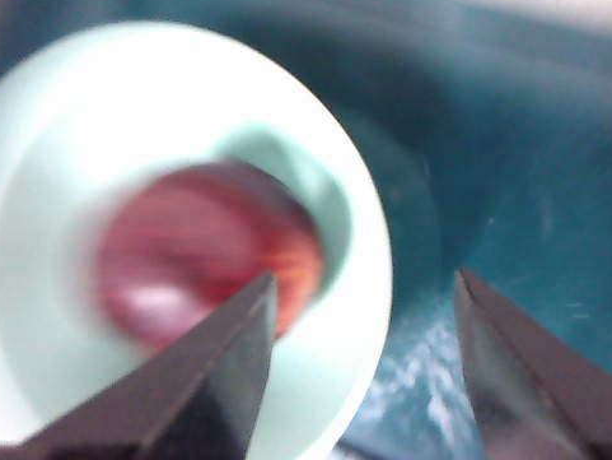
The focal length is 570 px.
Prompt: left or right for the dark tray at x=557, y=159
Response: Right.

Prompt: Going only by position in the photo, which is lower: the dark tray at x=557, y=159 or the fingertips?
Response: The fingertips.

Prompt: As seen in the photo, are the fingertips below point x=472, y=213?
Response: Yes.

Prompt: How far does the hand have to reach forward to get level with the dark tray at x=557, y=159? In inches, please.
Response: 2.4 inches.

